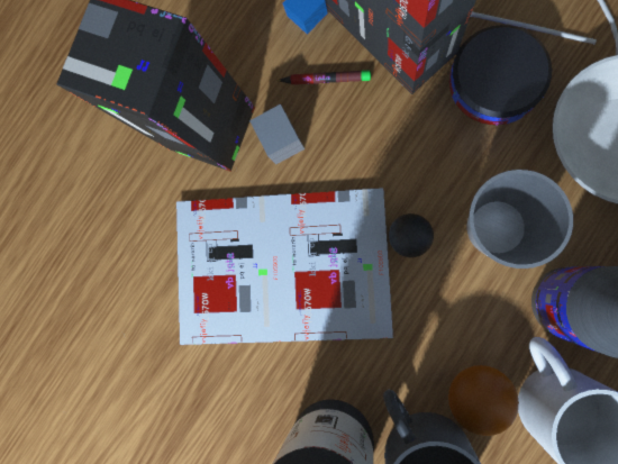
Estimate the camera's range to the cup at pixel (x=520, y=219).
54 centimetres
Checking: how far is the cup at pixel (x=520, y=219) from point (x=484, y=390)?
16 centimetres
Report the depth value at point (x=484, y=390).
48 centimetres
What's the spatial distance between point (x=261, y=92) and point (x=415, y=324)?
27 centimetres
